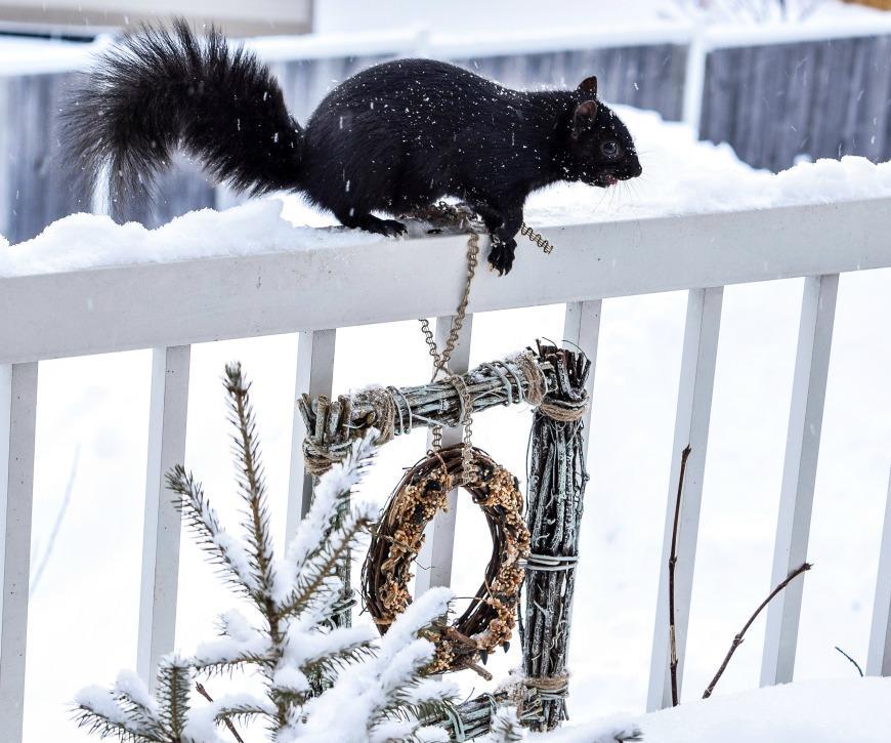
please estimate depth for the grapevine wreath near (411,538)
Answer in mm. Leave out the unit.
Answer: 1277
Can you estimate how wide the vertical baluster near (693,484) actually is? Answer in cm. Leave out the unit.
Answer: 2.4
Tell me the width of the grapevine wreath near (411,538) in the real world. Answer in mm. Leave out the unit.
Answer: 113
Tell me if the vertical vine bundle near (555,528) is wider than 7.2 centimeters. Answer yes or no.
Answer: no
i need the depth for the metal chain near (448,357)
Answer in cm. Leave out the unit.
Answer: 129.2
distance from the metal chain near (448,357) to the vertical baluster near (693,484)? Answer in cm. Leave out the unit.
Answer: 25.7
